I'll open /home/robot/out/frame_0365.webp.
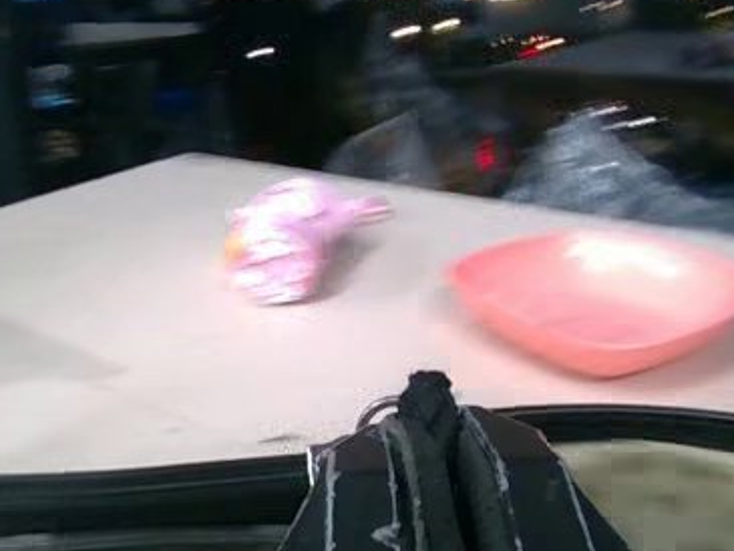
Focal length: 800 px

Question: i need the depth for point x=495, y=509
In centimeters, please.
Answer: 7cm

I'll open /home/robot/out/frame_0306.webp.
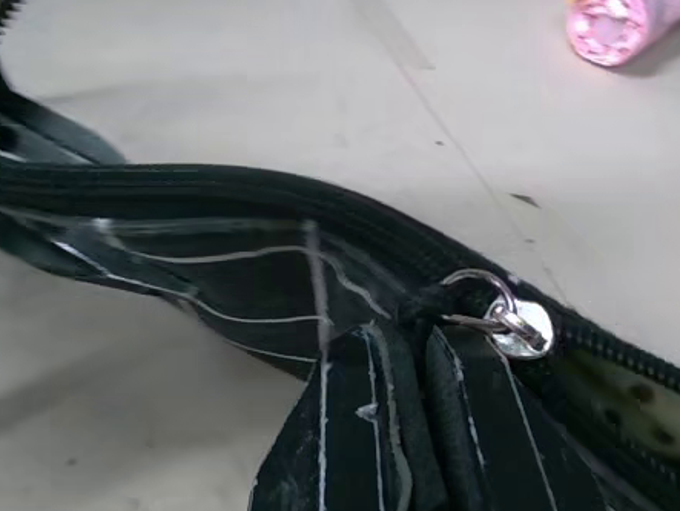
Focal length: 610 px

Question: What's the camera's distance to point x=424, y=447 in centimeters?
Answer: 6cm

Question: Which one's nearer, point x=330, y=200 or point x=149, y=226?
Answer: point x=330, y=200

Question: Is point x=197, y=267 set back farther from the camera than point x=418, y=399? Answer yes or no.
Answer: yes

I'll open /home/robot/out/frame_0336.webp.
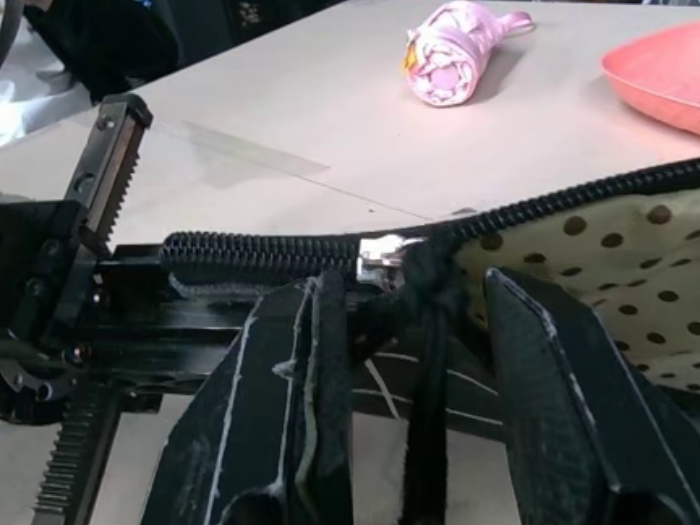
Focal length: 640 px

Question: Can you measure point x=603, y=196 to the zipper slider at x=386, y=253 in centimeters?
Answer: 3cm

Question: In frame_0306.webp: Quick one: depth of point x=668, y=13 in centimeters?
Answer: 36cm

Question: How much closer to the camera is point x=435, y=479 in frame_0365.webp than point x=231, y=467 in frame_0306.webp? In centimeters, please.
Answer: 12cm

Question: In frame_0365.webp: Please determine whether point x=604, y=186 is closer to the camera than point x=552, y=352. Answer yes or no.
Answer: no

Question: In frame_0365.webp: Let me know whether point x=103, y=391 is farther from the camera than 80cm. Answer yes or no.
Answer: no

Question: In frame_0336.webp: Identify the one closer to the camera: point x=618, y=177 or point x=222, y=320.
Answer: point x=618, y=177

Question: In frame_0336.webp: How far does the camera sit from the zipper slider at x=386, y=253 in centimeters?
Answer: 10cm

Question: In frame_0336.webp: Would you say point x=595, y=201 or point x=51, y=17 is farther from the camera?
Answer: point x=51, y=17

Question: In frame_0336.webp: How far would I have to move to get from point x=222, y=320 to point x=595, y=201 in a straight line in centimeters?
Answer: 8cm

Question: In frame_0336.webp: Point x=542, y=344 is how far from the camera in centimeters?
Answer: 8cm

